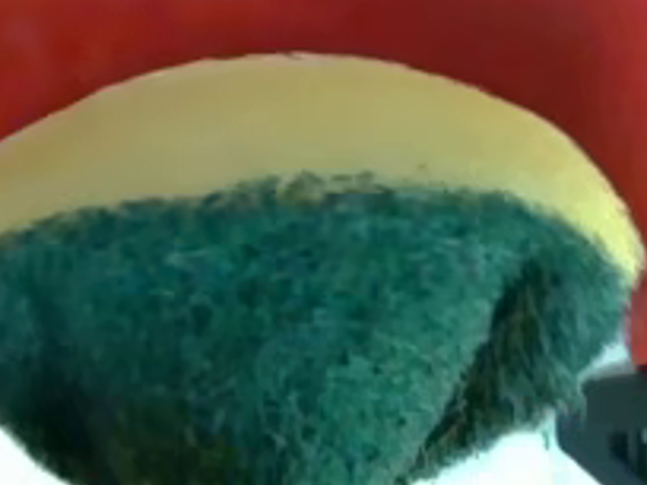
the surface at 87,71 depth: 8.1 in
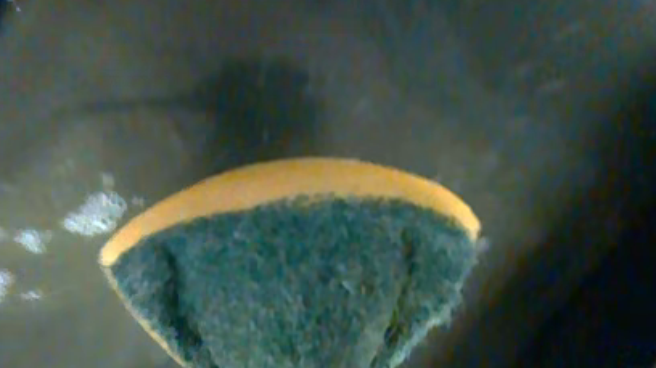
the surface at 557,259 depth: 6.3 in
